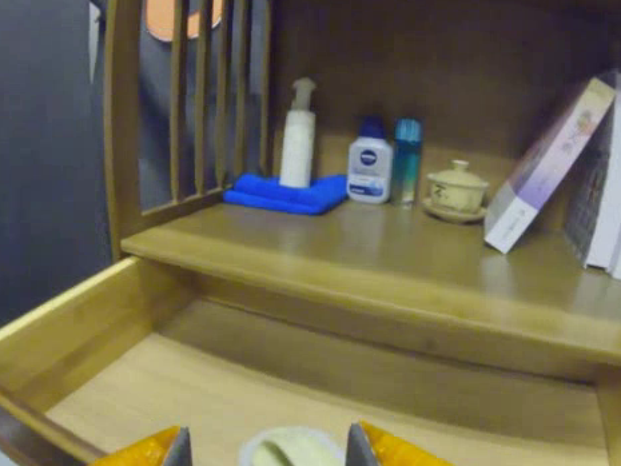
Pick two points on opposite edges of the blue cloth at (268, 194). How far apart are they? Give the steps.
Real size ≈ 15.9 cm
Edge pixels: (225, 194), (345, 194)
Size in pixels = 345 - 225 = 120 px
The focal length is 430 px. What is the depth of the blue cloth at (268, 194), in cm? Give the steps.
Distance from the camera = focal length · real size / size in pixels = 430 · 15.9 / 120 = 57.0 cm
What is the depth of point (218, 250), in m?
0.405
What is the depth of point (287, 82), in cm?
61.2
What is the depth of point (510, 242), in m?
0.409
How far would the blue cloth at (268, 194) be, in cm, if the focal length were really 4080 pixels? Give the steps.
Distance from the camera = focal length · real size / size in pixels = 4080 · 15.9 / 120 = 540.6 cm
